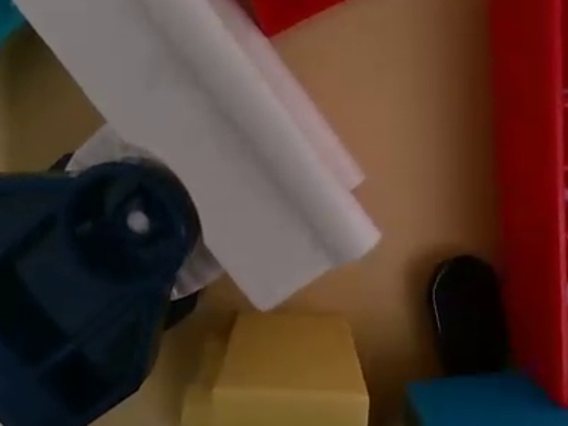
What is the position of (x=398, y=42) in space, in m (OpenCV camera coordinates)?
(0.019, -0.028, 0.096)

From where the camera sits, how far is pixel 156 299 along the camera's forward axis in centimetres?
6.8

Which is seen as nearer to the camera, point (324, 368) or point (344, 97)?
point (324, 368)

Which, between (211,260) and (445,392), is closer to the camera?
(211,260)

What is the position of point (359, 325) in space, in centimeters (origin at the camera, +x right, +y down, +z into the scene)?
(1.4, 2.1, 10.3)

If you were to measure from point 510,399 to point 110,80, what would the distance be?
0.073m

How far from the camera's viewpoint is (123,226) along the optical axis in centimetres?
6.6

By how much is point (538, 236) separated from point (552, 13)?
30 millimetres

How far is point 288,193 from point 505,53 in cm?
4.9

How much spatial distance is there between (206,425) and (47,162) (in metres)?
0.056

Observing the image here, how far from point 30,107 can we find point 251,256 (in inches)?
2.29

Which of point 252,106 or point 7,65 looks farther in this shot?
point 7,65

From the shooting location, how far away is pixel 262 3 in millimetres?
85

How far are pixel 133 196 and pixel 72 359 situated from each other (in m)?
0.023

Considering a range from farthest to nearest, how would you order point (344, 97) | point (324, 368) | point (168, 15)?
point (344, 97) → point (324, 368) → point (168, 15)

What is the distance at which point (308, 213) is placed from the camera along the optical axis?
0.199 feet

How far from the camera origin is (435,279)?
0.098 m

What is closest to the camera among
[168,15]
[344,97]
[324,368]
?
[168,15]

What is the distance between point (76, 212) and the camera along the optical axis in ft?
0.213

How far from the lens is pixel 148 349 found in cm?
7.0

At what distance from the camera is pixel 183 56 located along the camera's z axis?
2.30 inches

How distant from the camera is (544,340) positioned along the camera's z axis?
85 mm

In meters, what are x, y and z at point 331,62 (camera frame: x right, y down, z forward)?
(0.008, -0.025, 0.097)
